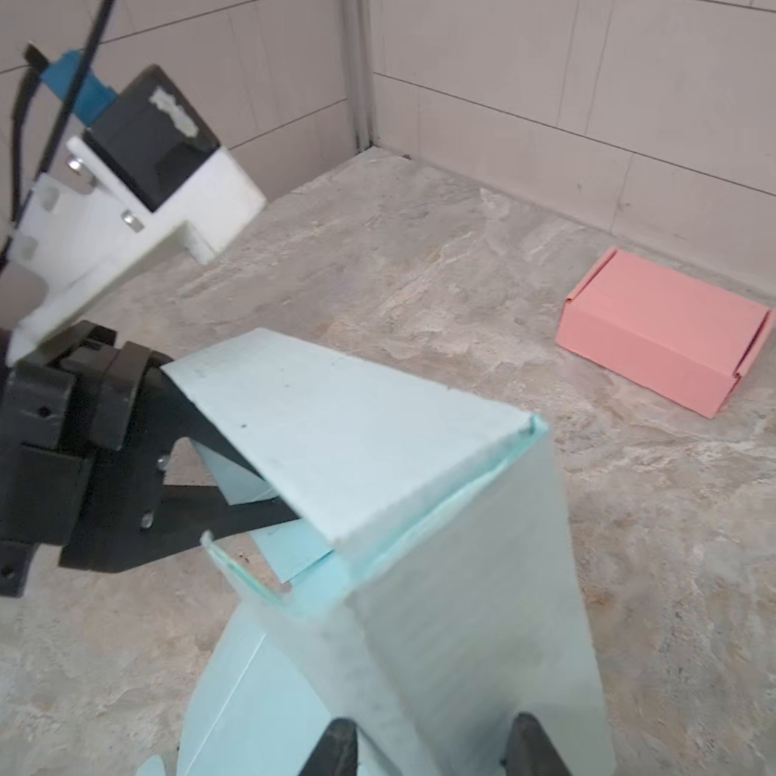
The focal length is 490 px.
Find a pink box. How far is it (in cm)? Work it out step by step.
Position in the image: (651, 322)
Edge pixels: (579, 284), (749, 367)
Size in pixels = sqrt((749 - 579)^2 + (367 - 284)^2) = 189 px
Physical size ≈ 15.4 cm
Depth = focal length * physical size / size in pixels = 490 * 15.4 / 189 = 39.9 cm
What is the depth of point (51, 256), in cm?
15.7
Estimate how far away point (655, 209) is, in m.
0.56
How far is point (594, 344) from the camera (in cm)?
44.7
